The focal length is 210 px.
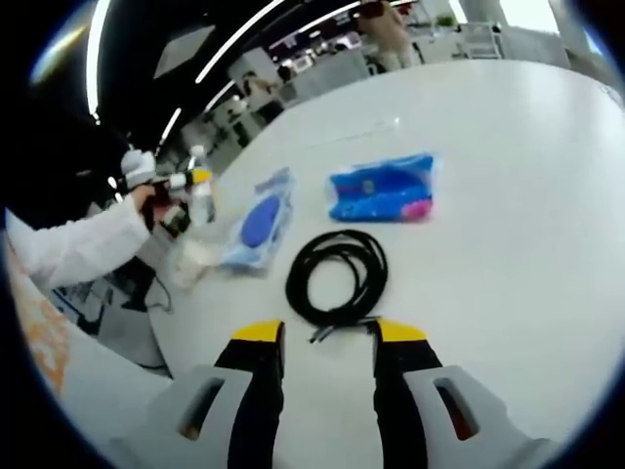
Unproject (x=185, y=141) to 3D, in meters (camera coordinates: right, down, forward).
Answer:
(-3.274, -2.063, 3.747)

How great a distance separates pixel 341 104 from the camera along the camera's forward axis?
1.984 ft

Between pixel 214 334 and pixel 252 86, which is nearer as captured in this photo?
pixel 214 334

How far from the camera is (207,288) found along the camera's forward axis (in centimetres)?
32.4

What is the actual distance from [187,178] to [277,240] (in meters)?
0.22

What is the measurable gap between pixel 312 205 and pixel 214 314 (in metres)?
0.23

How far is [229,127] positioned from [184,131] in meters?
1.21

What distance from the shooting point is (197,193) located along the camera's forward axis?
13.54 inches

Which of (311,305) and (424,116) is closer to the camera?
(311,305)

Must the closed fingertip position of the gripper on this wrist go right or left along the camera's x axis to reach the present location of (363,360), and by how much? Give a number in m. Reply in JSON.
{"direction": "right", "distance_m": 0.021}

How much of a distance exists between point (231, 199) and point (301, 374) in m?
0.49

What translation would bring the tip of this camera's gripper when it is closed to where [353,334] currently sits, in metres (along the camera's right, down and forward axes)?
(0.014, 0.038, 0.036)

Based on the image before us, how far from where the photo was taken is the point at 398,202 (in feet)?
0.72

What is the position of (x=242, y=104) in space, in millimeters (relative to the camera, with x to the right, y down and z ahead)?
(-1712, -2625, 3540)

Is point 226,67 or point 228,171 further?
point 226,67

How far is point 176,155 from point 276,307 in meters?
5.37

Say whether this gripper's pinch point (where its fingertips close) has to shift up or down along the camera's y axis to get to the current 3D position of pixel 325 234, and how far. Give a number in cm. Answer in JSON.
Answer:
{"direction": "up", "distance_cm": 4.8}

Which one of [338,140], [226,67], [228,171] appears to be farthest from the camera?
[226,67]

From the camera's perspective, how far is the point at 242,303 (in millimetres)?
256

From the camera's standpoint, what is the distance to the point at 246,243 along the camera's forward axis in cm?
32.5

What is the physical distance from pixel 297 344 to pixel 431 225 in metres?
0.18

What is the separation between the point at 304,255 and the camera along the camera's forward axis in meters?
0.24

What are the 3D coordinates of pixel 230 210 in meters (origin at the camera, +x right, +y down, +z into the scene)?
(-0.232, -0.045, 0.479)

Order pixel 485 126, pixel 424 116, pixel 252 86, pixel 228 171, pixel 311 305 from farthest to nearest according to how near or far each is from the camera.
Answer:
pixel 252 86, pixel 228 171, pixel 424 116, pixel 485 126, pixel 311 305

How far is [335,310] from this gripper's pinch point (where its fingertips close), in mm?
46

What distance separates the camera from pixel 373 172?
23.9 cm

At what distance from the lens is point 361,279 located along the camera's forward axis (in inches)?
7.68
